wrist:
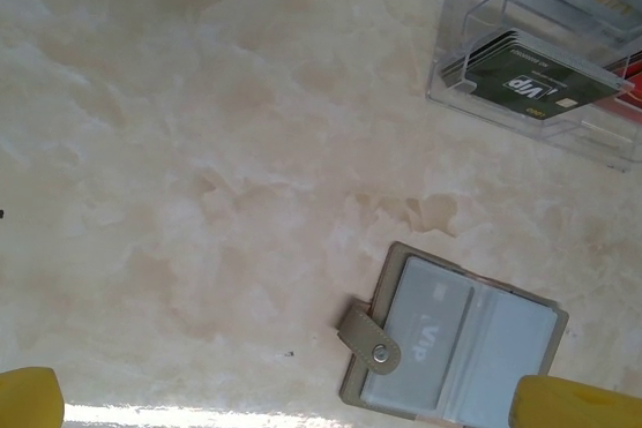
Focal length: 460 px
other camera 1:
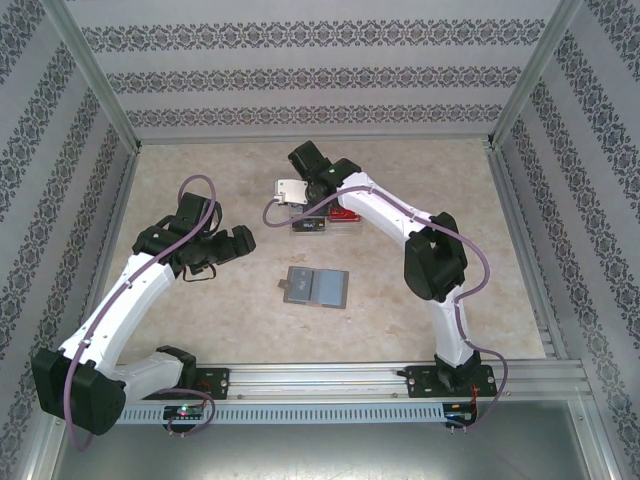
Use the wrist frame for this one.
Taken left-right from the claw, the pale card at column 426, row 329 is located 3.5 inches right.
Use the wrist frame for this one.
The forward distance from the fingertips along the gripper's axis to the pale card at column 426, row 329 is 6.4 inches.
